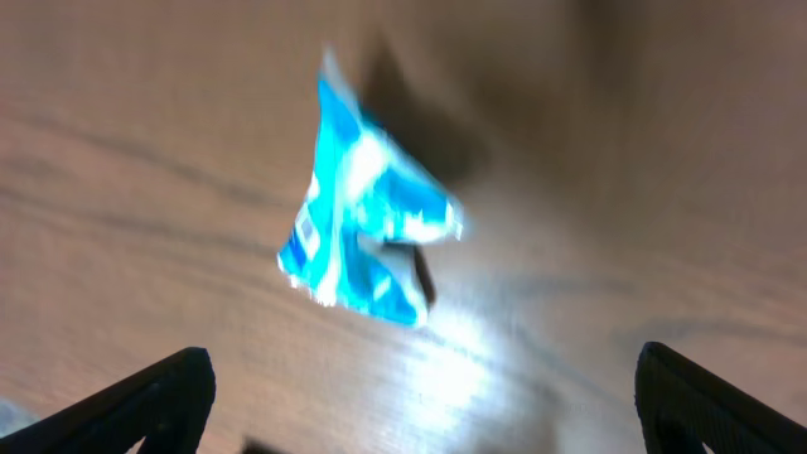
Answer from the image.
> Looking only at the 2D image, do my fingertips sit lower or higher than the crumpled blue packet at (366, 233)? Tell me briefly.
The fingertips are lower in the 2D image.
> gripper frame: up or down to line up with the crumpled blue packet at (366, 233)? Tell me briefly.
Move down.
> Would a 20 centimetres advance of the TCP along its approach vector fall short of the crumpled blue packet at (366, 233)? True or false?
False.
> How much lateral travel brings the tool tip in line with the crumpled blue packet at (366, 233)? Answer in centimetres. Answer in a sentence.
The side offset from the fingertips to the crumpled blue packet at (366, 233) works out to 2.1 centimetres to the left.
